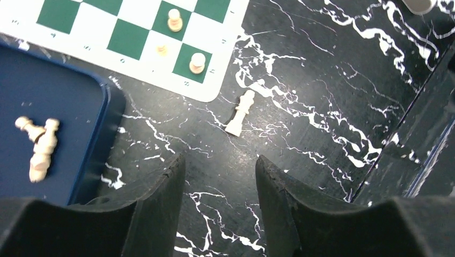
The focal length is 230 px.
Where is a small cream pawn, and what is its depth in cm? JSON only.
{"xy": [24, 124], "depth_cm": 22.8}
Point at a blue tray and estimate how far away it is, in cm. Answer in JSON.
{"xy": [48, 90], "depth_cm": 24.1}
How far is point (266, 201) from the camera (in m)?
0.108
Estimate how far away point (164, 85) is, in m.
0.260
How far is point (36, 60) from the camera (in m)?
0.239
